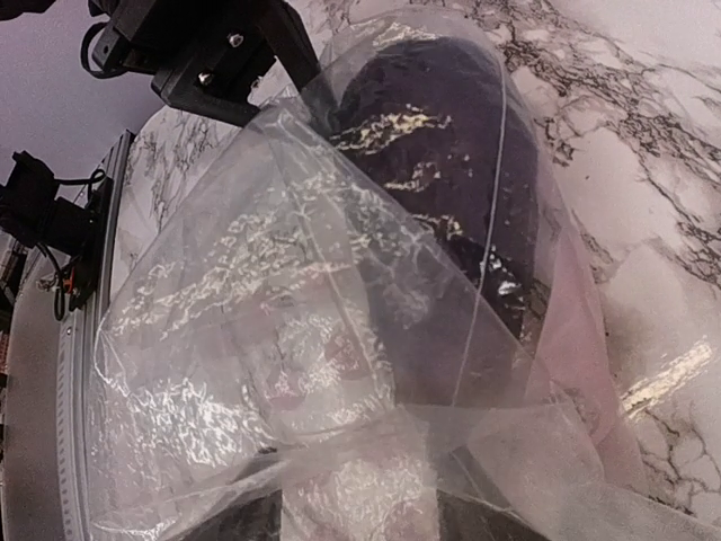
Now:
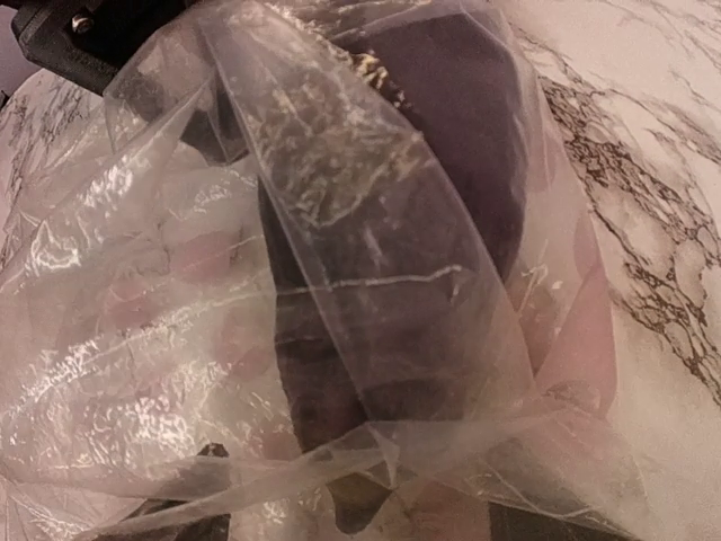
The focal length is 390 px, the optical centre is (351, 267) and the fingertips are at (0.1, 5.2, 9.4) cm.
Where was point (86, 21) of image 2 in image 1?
[209, 76]
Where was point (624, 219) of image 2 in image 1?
[676, 183]
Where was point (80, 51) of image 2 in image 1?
[210, 96]
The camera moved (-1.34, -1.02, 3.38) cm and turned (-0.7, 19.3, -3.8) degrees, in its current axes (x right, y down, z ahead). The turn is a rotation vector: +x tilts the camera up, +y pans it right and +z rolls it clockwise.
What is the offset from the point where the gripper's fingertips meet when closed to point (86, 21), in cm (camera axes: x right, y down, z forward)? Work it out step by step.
Same point in image 1: (209, 76)
Lens distortion: too large to triangulate
Depth ≈ 7.7 cm
Right of the camera ≈ -7.5 cm
Down from the camera ≈ -7.0 cm
Offset = (right, down, depth) - fingertips = (-7.5, -7.0, 7.7) - (0.1, 5.2, 9.4) = (-7.6, -12.2, -1.7) cm
Is that point where the fingertips would close? no
